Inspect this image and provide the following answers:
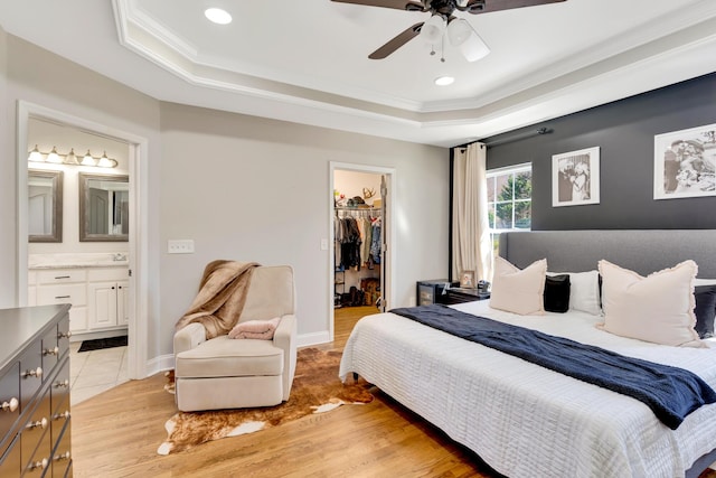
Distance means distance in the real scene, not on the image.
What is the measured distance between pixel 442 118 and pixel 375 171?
3.22 feet

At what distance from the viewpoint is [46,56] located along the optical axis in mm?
2238

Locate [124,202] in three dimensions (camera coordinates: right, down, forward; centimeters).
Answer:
(-297, -47, 438)

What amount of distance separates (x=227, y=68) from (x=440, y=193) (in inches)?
120

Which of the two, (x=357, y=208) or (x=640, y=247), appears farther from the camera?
(x=357, y=208)

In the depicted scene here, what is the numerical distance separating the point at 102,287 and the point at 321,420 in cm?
314

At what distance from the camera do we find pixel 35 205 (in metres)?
3.92

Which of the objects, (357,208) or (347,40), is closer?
(347,40)

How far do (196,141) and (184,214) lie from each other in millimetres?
697

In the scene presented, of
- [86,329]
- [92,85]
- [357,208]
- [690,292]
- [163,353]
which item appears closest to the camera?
[690,292]

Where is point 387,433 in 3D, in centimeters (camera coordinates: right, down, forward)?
(19, 122, 216)

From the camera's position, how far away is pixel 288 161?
368 cm

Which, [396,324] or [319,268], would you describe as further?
[319,268]

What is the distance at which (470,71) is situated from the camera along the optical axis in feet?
9.78

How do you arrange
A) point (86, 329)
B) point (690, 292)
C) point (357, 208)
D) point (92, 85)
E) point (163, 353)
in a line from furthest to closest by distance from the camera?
point (357, 208)
point (86, 329)
point (163, 353)
point (92, 85)
point (690, 292)

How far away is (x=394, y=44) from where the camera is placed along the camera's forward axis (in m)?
2.04

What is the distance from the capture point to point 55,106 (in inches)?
90.0

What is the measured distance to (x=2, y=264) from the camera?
203cm

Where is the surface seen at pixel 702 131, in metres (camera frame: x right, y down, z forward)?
(2.60, -0.81, 2.60)

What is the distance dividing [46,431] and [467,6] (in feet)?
8.25

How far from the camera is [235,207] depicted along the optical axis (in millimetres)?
3432

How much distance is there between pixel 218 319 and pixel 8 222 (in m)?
1.49

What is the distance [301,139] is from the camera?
3752 mm
